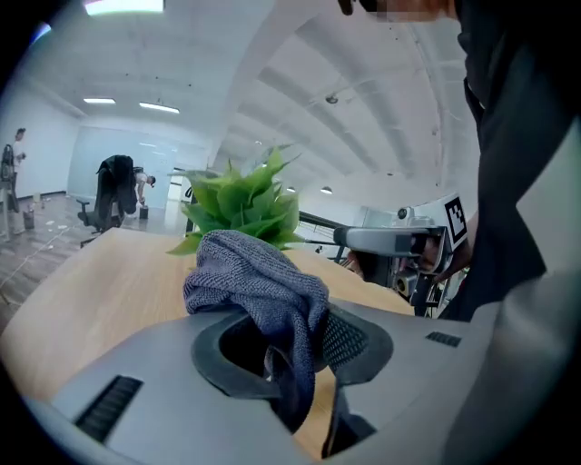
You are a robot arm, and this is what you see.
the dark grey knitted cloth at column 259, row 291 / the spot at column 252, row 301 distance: 0.009 meters
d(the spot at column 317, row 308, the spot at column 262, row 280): 0.043 meters
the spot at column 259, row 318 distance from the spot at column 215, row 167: 6.563 meters
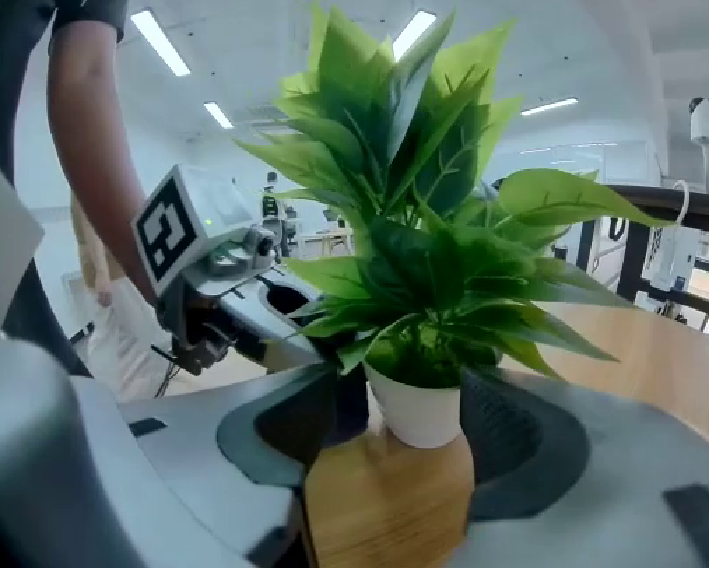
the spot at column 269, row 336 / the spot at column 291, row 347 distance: 0.018 meters
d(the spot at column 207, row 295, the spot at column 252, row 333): 0.042 meters
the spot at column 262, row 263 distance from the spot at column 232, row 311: 0.066 meters
